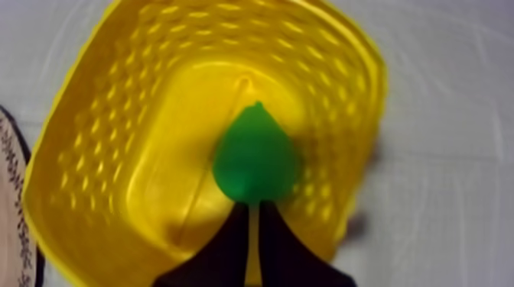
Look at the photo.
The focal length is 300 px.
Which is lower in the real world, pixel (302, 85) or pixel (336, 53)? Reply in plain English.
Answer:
Of pixel (302, 85) and pixel (336, 53), pixel (302, 85) is lower.
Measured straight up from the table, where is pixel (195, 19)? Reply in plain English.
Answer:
Pixel (195, 19) is 5.9 cm above the table.
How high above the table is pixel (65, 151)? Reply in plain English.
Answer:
Pixel (65, 151) is 8.2 cm above the table.
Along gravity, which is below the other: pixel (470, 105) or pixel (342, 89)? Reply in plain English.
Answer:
The one that's lower is pixel (470, 105).
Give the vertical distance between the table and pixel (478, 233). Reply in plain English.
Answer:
Measured up from the table, pixel (478, 233) is at 0.0 cm.
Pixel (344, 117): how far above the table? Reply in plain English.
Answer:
Measured up from the table, pixel (344, 117) is at 5.9 cm.
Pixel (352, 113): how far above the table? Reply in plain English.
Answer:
Measured up from the table, pixel (352, 113) is at 6.8 cm.
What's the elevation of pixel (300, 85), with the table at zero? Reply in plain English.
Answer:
Measured up from the table, pixel (300, 85) is at 1.7 cm.
